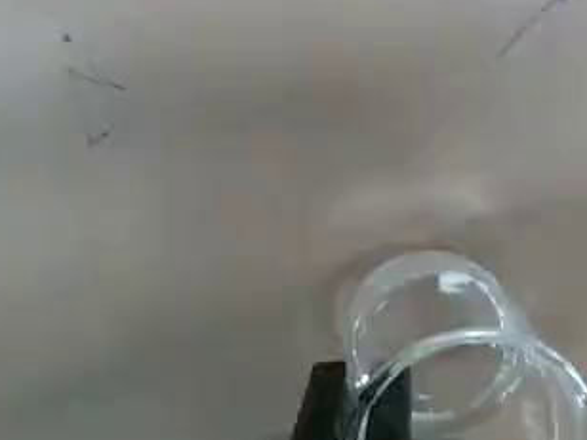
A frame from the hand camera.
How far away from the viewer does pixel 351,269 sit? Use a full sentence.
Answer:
Seen from the camera, pixel 351,269 lies at a depth of 21.6 cm.
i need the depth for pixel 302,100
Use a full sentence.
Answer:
Looking through the camera, pixel 302,100 is about 20.1 cm away.
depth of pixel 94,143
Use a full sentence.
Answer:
The photo places pixel 94,143 at a depth of 21.4 cm.
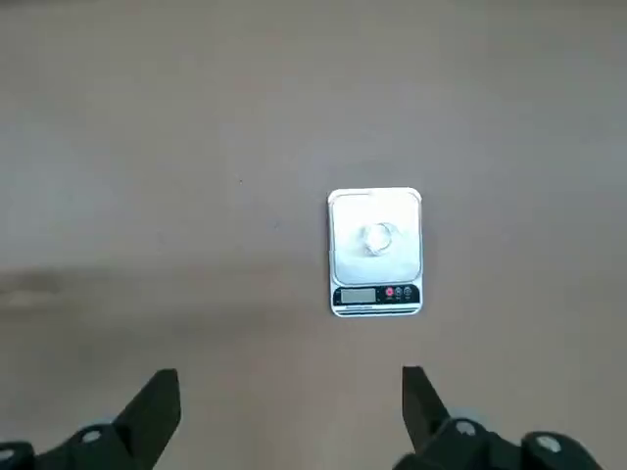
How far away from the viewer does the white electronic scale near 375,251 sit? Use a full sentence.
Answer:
Seen from the camera, the white electronic scale near 375,251 lies at a depth of 58.9 cm.
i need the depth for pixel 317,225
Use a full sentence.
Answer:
Looking through the camera, pixel 317,225 is about 61.6 cm away.
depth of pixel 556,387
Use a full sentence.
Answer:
The photo places pixel 556,387 at a depth of 64.4 cm.
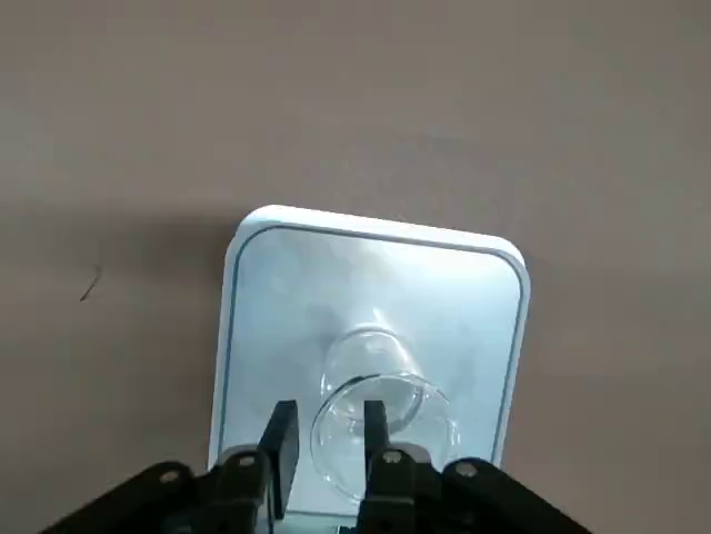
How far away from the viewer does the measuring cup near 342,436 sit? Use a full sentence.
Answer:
Seen from the camera, the measuring cup near 342,436 lies at a depth of 19.8 cm.
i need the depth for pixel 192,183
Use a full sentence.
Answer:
Looking through the camera, pixel 192,183 is about 21.9 cm away.
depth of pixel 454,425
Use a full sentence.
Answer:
The photo places pixel 454,425 at a depth of 20.9 cm.
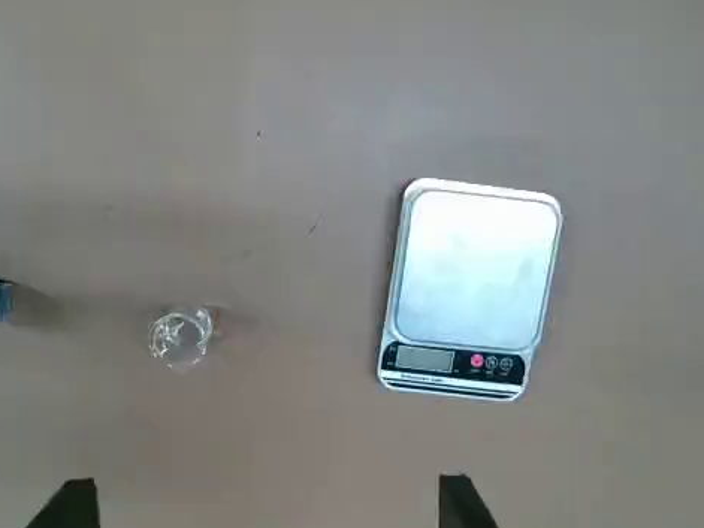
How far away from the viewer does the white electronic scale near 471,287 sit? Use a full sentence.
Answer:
Seen from the camera, the white electronic scale near 471,287 lies at a depth of 54.0 cm.
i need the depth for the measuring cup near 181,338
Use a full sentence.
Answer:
Looking through the camera, the measuring cup near 181,338 is about 55.2 cm away.
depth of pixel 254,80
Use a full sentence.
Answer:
The photo places pixel 254,80 at a depth of 52.1 cm.
